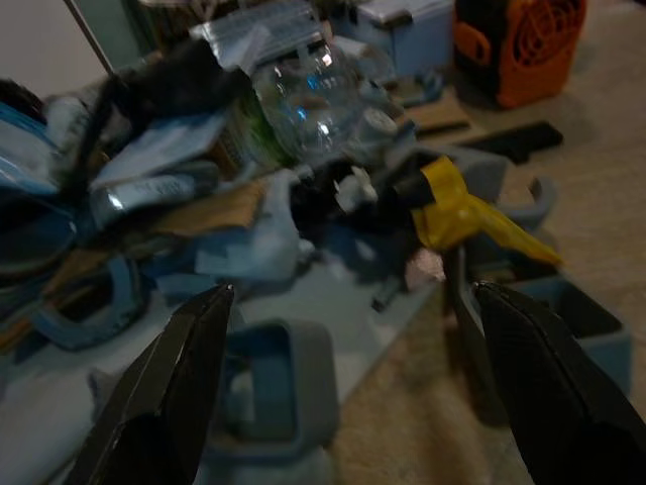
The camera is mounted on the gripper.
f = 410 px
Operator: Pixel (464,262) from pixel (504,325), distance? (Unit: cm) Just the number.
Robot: 8.0
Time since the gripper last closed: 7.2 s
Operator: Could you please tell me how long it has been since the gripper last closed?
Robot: 7.2 s
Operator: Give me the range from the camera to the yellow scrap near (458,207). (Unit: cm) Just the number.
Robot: 15.2
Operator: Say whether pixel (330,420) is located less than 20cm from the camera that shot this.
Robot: yep
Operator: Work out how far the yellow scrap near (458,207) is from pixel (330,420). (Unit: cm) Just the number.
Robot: 8.9
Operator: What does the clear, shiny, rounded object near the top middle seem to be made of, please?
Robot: It seems to be made of transparent plastic or glass.
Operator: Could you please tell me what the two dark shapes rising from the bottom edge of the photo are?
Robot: The gripper's fingers
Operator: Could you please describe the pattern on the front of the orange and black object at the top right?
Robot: It has a round grille with curved, ring-like slots.
